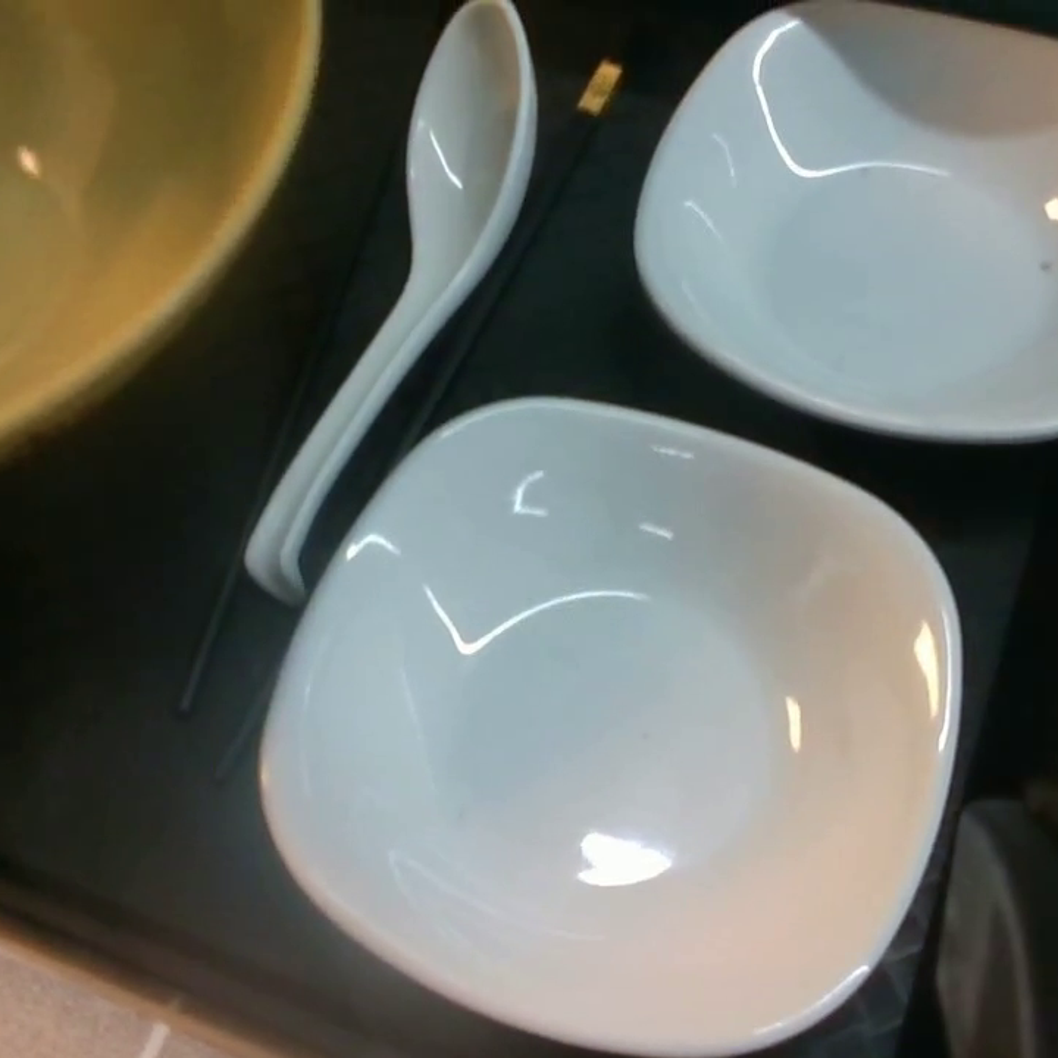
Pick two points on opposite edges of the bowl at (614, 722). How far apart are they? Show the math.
Physical size ~ 13.2 cm
Edges: (301, 624), (934, 835)
Apparent size = sqrt((934 - 301)**2 + (835 - 624)**2) = 667 px
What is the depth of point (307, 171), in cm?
37.2
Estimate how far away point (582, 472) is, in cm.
29.9
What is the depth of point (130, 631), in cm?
30.7
